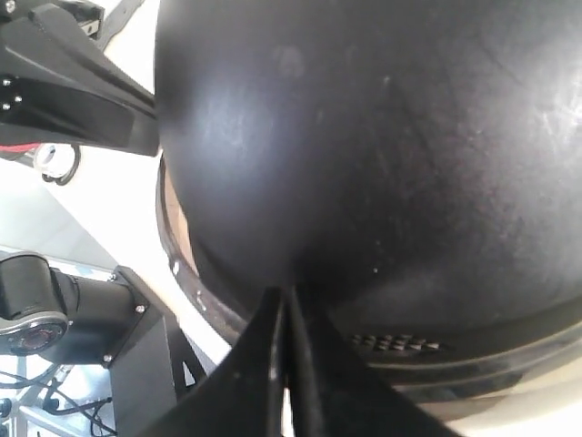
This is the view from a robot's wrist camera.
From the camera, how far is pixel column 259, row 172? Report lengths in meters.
0.120 meters

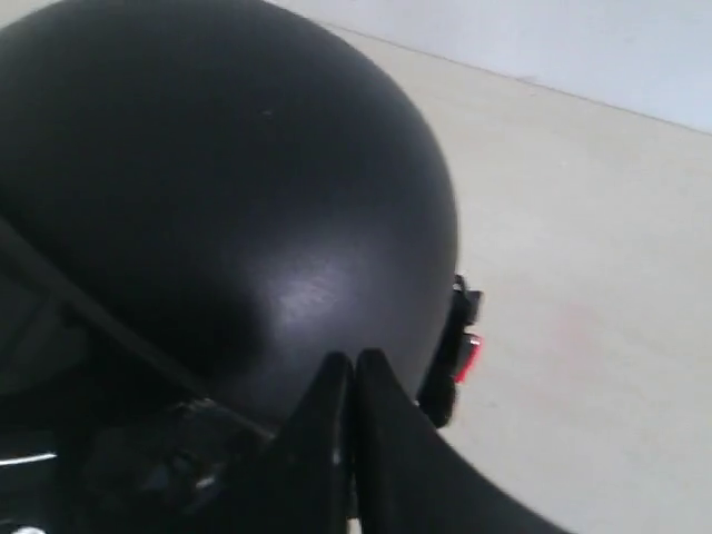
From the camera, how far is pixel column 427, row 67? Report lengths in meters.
0.643 meters

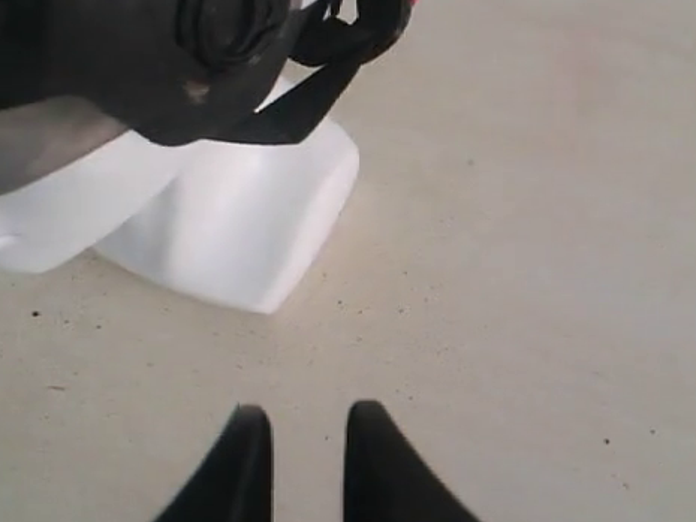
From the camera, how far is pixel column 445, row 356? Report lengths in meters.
0.422 meters

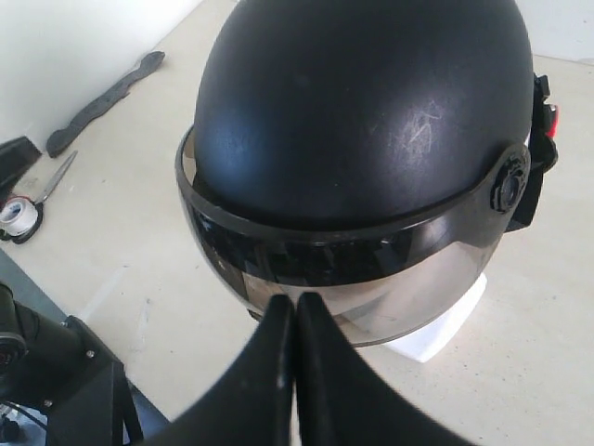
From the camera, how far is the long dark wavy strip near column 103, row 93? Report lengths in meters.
0.944 meters

